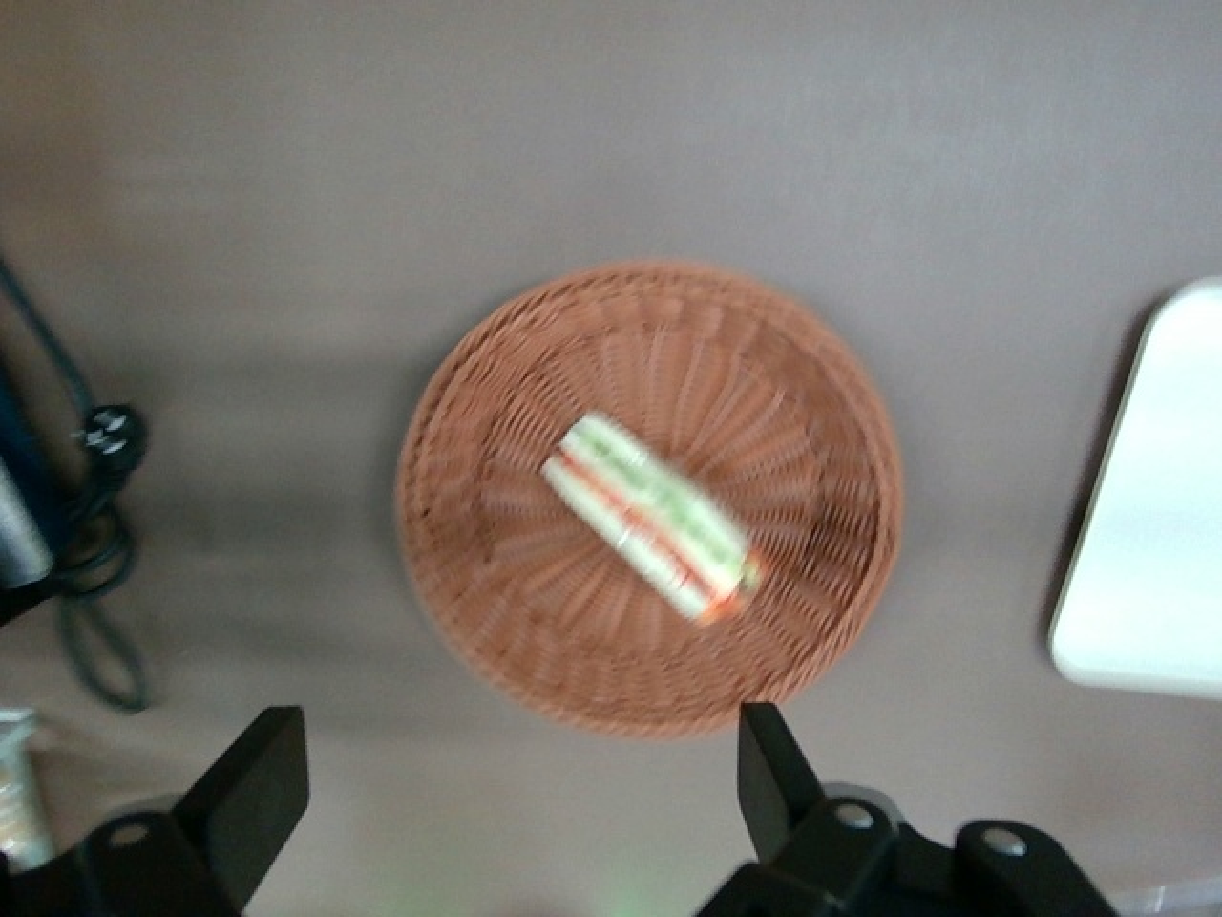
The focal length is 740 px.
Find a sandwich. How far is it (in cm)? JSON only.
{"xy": [650, 516], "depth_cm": 39.1}
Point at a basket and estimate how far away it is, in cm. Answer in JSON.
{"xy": [495, 595], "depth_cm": 48.4}
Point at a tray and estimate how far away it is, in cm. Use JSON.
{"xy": [1156, 516], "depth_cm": 47.7}
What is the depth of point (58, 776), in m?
0.561
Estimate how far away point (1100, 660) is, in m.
0.508
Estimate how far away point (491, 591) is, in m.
0.482
